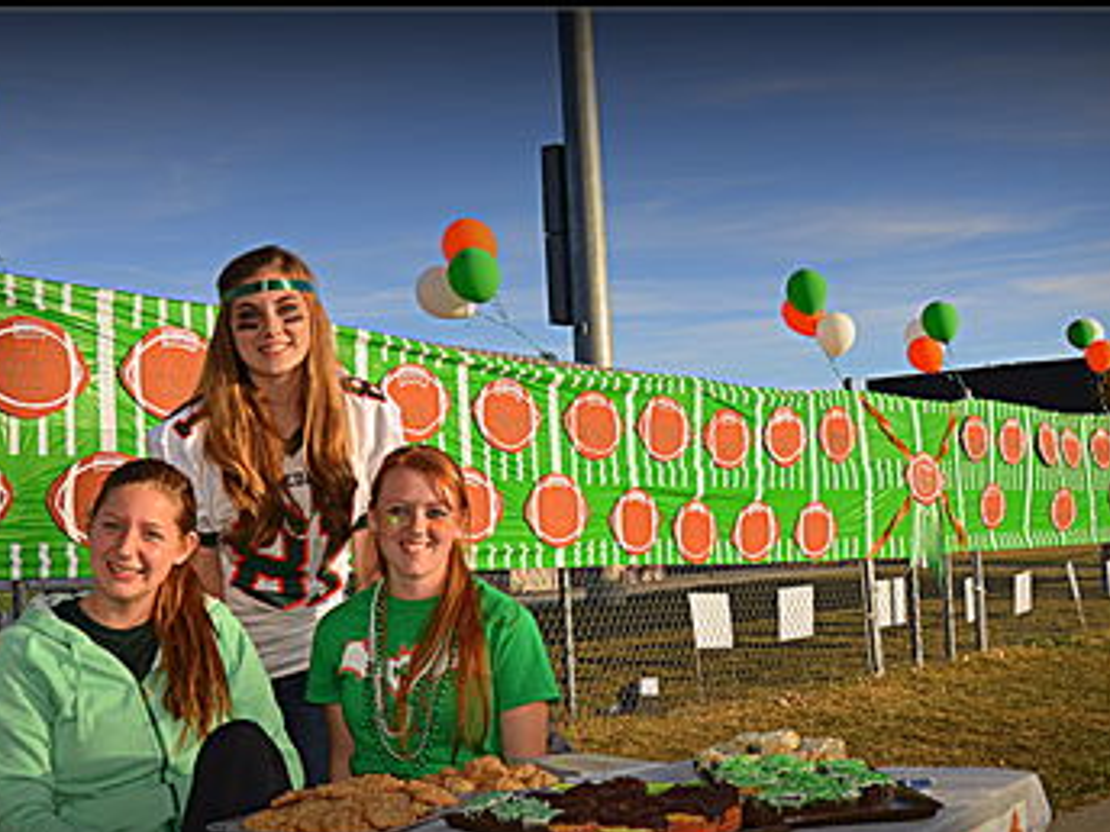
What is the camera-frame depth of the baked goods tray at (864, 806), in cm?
275.3
